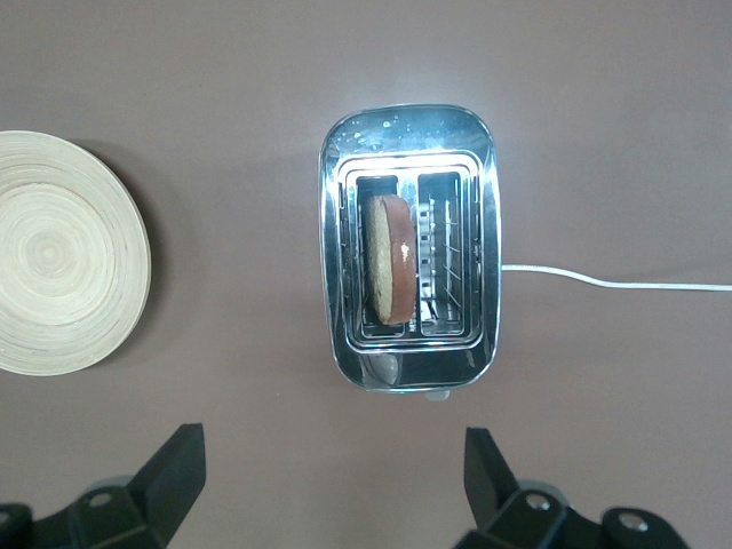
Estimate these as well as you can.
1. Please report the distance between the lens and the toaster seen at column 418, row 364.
392 millimeters.
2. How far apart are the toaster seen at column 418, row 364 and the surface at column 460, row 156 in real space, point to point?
182 millimeters.
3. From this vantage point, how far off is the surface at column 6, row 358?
566 millimeters.
